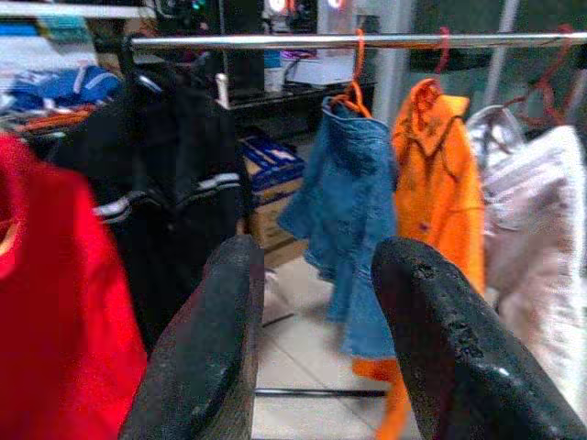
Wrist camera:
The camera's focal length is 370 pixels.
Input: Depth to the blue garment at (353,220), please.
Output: 26 inches
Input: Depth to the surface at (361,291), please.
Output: 26 inches
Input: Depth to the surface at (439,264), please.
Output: 3 inches
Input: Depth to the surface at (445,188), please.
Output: 22 inches
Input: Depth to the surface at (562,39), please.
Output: 25 inches
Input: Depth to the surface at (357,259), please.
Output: 27 inches
